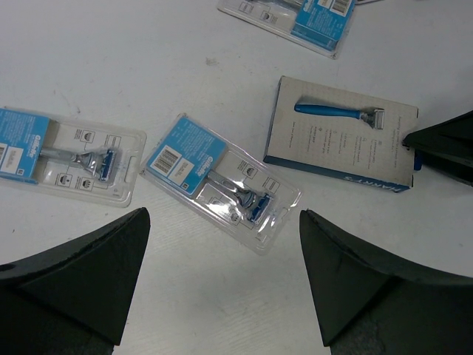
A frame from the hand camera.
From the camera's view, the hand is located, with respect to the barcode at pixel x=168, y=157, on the right.
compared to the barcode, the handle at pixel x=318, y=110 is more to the right in this shot.
